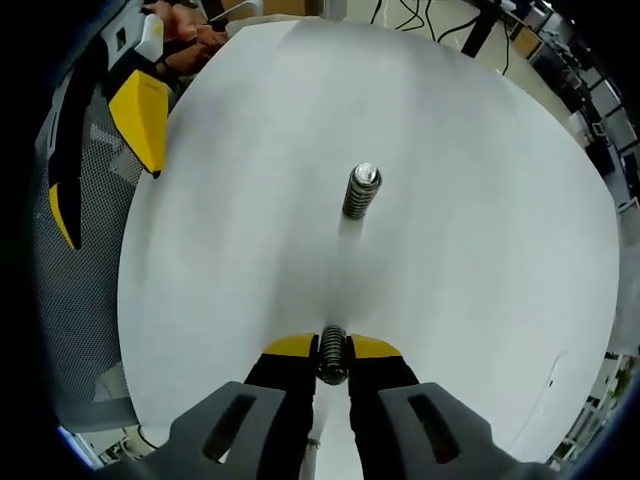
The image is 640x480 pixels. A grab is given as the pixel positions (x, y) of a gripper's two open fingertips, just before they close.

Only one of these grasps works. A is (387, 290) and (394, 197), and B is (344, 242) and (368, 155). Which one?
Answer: B

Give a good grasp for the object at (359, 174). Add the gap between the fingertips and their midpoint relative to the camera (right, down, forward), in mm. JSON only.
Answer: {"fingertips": [[357, 242], [361, 156]], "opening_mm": 55, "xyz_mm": [19, -28, 121]}

